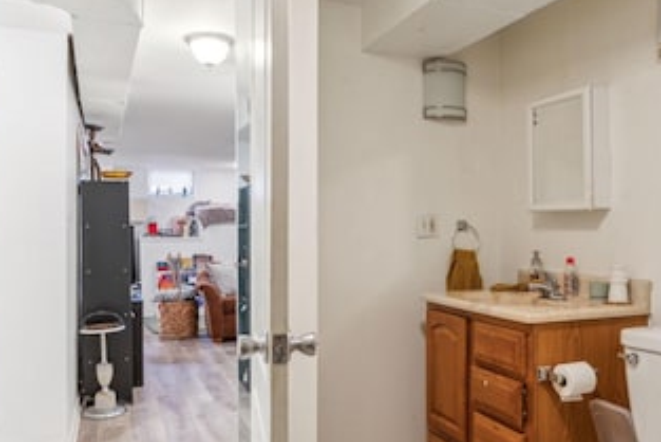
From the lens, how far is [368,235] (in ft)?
9.55

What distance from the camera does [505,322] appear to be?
2211mm

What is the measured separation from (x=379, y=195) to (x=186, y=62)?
214 centimetres

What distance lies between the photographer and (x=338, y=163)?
9.42 ft

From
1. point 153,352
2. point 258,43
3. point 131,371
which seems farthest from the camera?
point 153,352

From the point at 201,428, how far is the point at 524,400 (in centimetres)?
246

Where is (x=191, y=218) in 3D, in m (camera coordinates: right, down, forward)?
(-2.21, -0.03, 9.97)

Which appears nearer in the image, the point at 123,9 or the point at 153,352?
the point at 123,9

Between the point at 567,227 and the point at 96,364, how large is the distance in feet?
10.9

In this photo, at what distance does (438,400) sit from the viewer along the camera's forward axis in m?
2.74

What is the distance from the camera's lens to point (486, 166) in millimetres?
3093

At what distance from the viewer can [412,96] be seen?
300 cm

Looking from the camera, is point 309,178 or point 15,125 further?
point 15,125

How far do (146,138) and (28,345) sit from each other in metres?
4.80

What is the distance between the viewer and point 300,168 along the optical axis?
216 cm

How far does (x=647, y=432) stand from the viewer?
1.84m

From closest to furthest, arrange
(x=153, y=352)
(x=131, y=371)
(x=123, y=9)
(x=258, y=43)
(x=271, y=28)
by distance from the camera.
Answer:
(x=271, y=28) < (x=258, y=43) < (x=123, y=9) < (x=131, y=371) < (x=153, y=352)

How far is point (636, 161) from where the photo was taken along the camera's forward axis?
2275mm

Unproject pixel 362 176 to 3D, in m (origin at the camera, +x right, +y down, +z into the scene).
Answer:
(0.17, -0.21, 2.91)

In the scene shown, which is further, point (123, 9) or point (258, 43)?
point (123, 9)

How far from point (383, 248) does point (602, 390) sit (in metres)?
1.19

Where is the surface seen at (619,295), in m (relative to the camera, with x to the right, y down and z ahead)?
(1.13, 0.29, 2.26)

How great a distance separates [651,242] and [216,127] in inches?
217
